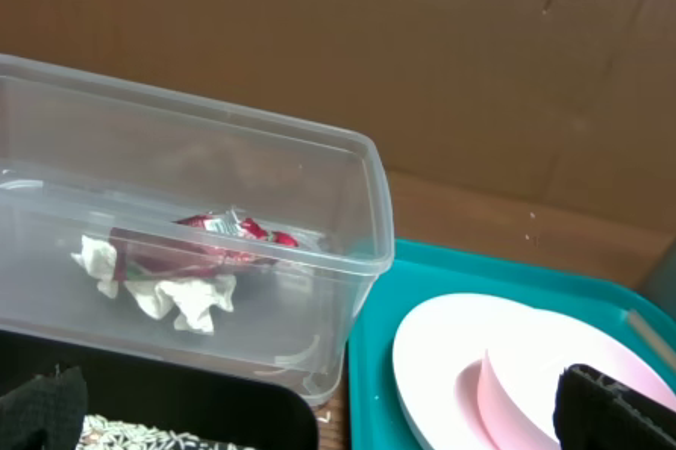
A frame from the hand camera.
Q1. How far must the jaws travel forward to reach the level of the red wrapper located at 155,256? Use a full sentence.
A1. The red wrapper located at 155,256 lies ahead of the gripper tips, along the gripper axis, by 15.6 centimetres.

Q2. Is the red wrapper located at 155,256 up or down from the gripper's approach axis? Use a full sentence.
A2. In the end effector's frame, the vertical direction toward the red wrapper located at 155,256 is down.

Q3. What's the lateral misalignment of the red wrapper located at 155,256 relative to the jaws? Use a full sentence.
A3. Relative to the jaws, the side-to-side position of the red wrapper located at 155,256 is 9.0 centimetres to the left.

